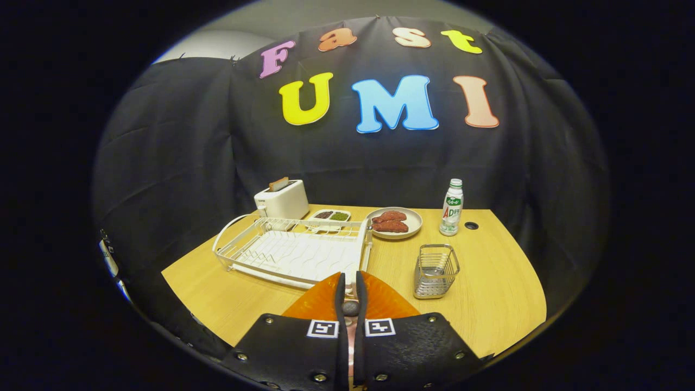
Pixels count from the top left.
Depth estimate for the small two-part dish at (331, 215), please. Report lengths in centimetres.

68.7

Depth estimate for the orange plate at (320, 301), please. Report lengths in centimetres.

9.2

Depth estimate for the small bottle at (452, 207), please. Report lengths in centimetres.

45.3

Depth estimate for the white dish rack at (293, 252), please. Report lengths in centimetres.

46.7

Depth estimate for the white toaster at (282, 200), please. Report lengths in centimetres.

58.3

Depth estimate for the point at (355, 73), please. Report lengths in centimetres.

58.4

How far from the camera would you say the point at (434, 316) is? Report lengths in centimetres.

6.4

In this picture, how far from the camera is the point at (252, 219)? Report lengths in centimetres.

74.7

